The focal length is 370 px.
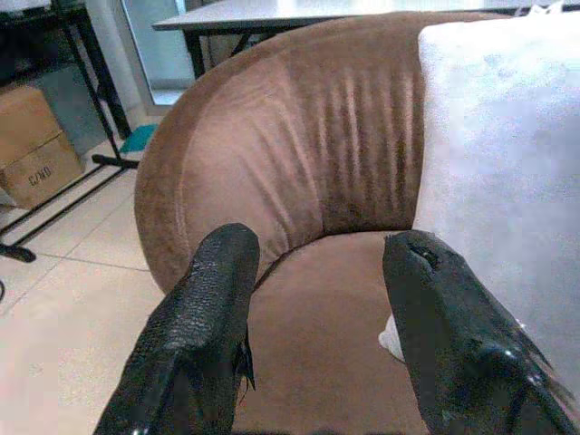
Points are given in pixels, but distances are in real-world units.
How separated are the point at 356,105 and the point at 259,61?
184mm

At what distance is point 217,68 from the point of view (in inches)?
25.41

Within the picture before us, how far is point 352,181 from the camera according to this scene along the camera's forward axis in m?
0.69

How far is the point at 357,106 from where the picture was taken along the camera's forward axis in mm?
650

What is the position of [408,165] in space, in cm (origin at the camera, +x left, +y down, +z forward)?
(-20.3, -9.2, 67.1)

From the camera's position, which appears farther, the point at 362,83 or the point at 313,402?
the point at 362,83

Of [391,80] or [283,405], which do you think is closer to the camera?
[283,405]

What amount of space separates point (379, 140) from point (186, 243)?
37.3 centimetres

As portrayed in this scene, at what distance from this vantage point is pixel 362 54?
25.44 inches

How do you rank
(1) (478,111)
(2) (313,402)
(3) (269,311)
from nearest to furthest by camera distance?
1. (1) (478,111)
2. (2) (313,402)
3. (3) (269,311)

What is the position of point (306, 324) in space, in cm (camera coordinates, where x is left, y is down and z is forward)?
(-1.7, 16.4, 56.3)

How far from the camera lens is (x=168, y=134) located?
1.840 feet

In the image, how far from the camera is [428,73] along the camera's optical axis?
406 mm

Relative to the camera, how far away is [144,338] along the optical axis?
61 millimetres

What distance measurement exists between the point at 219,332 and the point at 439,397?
0.04 meters

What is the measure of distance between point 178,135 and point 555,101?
461 mm

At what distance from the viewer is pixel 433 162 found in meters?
0.39

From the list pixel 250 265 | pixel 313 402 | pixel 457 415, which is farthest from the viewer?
pixel 313 402

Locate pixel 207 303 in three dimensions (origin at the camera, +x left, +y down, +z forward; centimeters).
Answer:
(1.5, 1.5, 6.5)

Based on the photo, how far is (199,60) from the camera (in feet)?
3.17

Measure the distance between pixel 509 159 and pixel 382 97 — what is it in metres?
0.36

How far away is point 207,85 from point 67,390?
84.0 cm

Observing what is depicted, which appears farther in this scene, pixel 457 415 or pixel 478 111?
pixel 478 111
